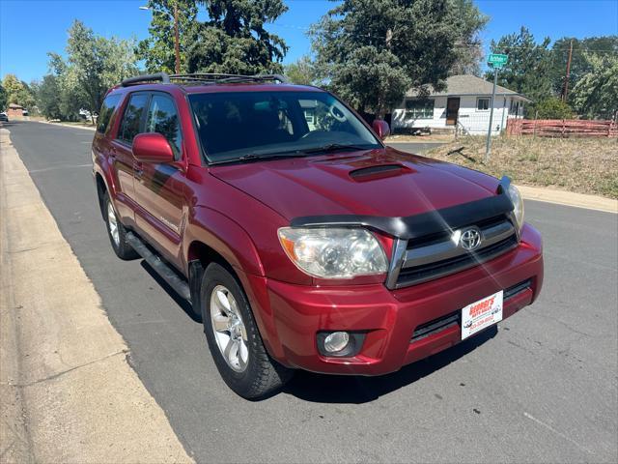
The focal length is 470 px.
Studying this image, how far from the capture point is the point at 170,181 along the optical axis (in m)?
3.38

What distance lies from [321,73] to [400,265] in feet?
115

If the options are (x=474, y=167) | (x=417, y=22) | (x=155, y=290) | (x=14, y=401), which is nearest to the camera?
(x=14, y=401)

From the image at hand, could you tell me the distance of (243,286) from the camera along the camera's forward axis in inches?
98.1

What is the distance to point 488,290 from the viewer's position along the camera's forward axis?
102 inches

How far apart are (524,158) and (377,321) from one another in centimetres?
1299

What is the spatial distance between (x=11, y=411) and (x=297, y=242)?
2091 mm

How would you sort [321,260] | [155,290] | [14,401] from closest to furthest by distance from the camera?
[321,260] < [14,401] < [155,290]

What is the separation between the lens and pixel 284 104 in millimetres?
3842

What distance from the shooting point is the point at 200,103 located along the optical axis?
348cm

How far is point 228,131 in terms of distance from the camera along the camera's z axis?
11.1ft

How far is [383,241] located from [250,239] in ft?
2.23

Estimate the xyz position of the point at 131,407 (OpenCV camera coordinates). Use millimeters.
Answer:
(-1074, 1063, 2848)

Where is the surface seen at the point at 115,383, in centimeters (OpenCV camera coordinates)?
(-128, 100, 311)

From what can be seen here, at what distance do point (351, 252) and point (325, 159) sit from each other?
1.11 metres

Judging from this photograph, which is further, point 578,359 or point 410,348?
point 578,359

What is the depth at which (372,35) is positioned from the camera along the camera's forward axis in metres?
30.7

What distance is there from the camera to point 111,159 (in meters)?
5.08

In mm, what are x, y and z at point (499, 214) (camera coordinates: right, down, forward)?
(1115, -104, 2746)

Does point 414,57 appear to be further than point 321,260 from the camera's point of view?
Yes

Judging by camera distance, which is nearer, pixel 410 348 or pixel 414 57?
pixel 410 348

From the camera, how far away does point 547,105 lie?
45219mm

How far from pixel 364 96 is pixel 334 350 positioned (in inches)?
1222
